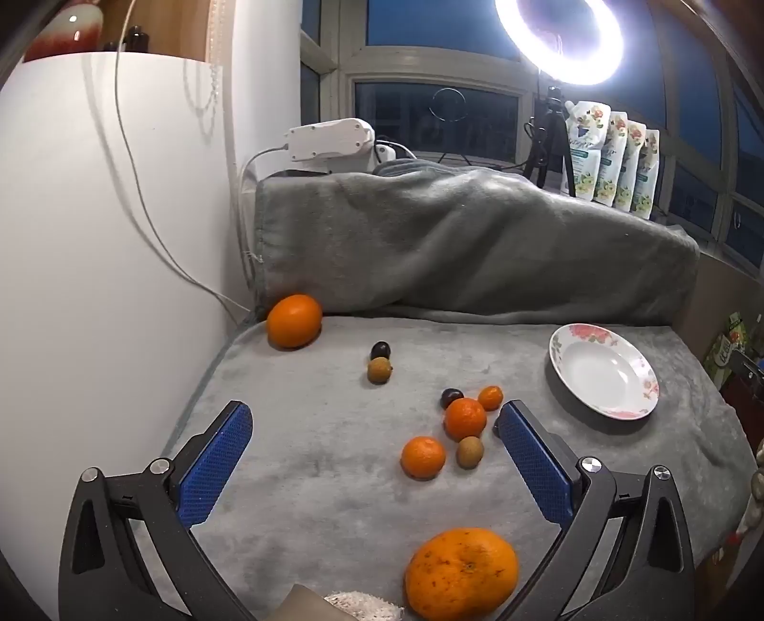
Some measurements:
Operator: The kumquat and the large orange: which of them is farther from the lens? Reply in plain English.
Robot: The large orange is further away.
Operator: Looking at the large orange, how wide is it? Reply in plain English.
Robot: Close to 74 millimeters.
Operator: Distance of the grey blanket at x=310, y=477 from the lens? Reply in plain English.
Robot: Somewhere near 218 millimeters.
